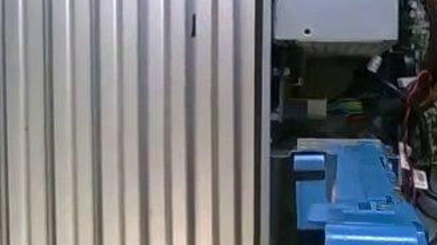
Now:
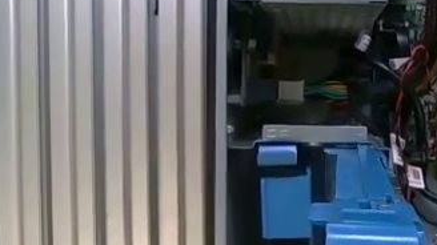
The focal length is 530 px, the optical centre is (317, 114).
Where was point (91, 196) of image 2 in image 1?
[136, 195]
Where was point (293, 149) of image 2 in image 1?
[321, 158]
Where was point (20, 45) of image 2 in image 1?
[75, 64]
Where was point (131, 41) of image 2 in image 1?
[171, 60]
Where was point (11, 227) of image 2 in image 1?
[67, 221]
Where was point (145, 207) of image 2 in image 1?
[184, 204]
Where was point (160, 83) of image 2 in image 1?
[197, 96]
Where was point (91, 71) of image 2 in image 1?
[137, 86]
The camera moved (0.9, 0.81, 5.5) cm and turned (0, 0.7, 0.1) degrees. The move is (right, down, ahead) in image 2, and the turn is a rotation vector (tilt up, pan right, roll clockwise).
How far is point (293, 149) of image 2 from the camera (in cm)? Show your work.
Match in image 1: (321, 158)
Lens distortion: small
Corrected for the turn = (321, 158) rotated by (0, -0.7, -0.1) degrees = (315, 158)
Shift in x = 315 - 293 = 22 px
Pixels from centre = 315 - 317 = -2 px
Depth = (focal length * move right - pixels from centre * move ahead) / shift = (530 * 0.9 - (-2) * 5.5) / 22 = (477 - (-11)) / 22 = 488 / 22 = 22.2 cm
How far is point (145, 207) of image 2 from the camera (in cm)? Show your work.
Match in image 1: (184, 204)
Lens distortion: small
Corrected for the turn = (184, 204) rotated by (0, -0.7, -0.1) degrees = (177, 205)
Shift in x = 177 - 145 = 32 px
Pixels from centre = 177 - 317 = -140 px
Depth = (focal length * move right - pixels from centre * move ahead) / shift = (530 * 0.9 - (-140) * 5.5) / 32 = (477 - (-770)) / 32 = 1247 / 32 = 39.0 cm
